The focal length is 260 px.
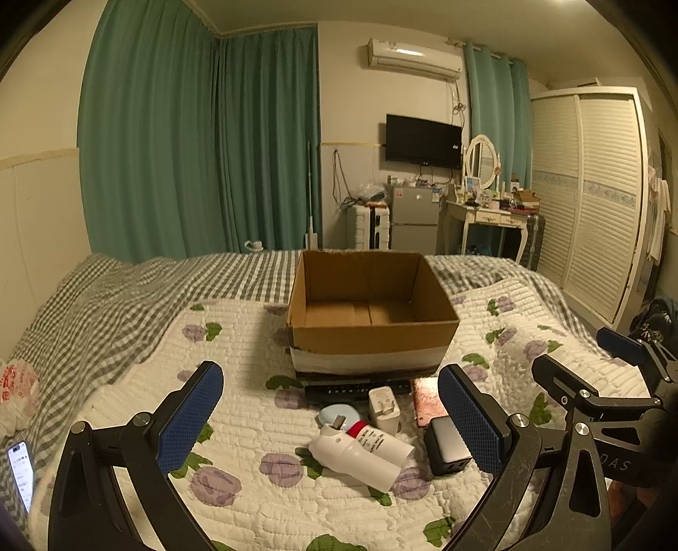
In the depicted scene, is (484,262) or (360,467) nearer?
(360,467)

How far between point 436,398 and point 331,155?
217.8 cm

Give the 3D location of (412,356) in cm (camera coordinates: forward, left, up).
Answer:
(32.6, -11.0, -8.7)

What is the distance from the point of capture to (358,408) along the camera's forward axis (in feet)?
1.03

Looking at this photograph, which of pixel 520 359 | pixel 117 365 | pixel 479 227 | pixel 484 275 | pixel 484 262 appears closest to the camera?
pixel 117 365

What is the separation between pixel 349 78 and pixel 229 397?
2474 mm

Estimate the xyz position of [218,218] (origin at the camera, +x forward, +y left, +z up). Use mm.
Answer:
(2115, 991, 635)

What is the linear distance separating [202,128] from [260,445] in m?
2.21

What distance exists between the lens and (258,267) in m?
0.62

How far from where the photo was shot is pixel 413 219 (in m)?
1.90

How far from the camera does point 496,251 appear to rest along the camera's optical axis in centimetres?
227.2

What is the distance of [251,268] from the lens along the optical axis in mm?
609

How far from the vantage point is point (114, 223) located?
87.2 centimetres

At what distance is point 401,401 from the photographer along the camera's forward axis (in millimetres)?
322

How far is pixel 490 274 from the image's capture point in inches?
20.91

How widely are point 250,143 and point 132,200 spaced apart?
135.9 cm

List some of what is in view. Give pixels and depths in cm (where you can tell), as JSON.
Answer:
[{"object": "plastic bag", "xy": [16, 389]}, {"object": "open empty cardboard box", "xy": [373, 334], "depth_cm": 29.9}, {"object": "grey checked blanket", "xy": [126, 296], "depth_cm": 42.9}, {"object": "white charger", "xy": [383, 409], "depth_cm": 27.4}, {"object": "pale blue round case", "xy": [334, 411]}, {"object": "pink box", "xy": [426, 401], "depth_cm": 29.3}]

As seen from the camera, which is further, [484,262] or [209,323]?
[484,262]
